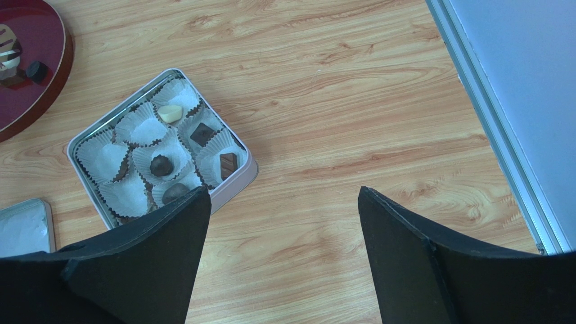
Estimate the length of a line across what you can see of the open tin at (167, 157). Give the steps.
Real span ≈ 18.6 cm
Opposite edges: (97, 210), (221, 118)
Span in the image = √((221 − 97)² + (210 − 118)²) = 154 px
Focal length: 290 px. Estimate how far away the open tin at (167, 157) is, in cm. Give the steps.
Depth = focal length × real span ÷ span in the image = 290 × 18.6 ÷ 154 = 35.0 cm
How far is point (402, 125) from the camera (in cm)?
39.1
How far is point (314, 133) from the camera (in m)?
0.400
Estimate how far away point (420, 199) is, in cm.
35.8
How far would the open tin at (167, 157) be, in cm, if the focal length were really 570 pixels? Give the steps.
Depth = focal length × real span ÷ span in the image = 570 × 18.6 ÷ 154 = 68.8 cm
